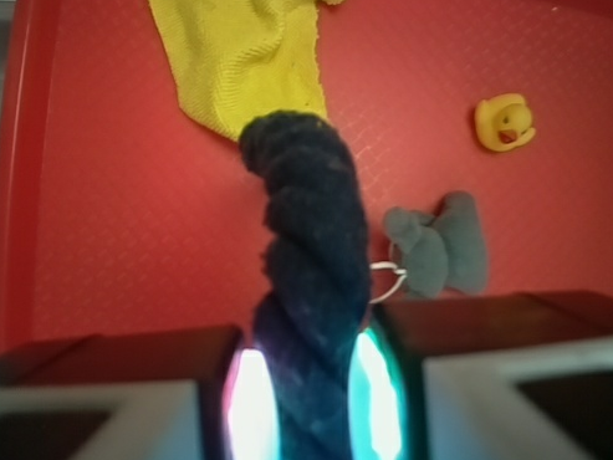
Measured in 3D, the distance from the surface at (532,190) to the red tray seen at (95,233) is 247 mm.
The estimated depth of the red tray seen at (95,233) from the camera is 217 mm.
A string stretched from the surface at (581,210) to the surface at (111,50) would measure 284 mm.
